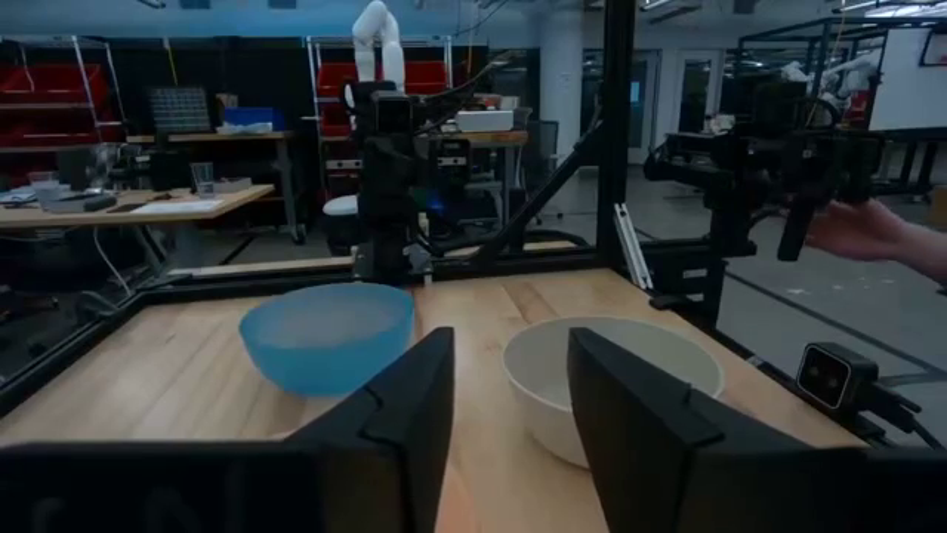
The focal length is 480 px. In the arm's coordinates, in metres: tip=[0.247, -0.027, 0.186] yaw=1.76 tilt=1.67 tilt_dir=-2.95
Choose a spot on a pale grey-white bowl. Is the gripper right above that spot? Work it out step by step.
Pale grey-white bowl: pixel (534, 356)
Where the gripper would land: below the picture
Gap right in the picture ≈ 0.038 m
Gap up in the picture ≈ 0.314 m
Picture right, in the arm's axes = (cos(yaw), sin(yaw)) = (cos(1.76), sin(1.76)) = (-0.188, 0.982)
Picture up, in the arm's axes = (-sin(yaw), cos(yaw)) = (-0.982, -0.188)
Move = gap right * picture right + gap up * picture up = 0.038 * (-0.188, 0.982) + 0.314 * (-0.982, -0.188) = (-0.315, -0.022) m
New position = tip + move = (0.247, -0.027) + (-0.315, -0.022) = (-0.068, -0.049) m
Distance to move = sqrt((-0.315)^2 + (-0.022)^2) = 0.316 m
Lined up (within 0.02 m)? 0.316 >= 0.02, so no
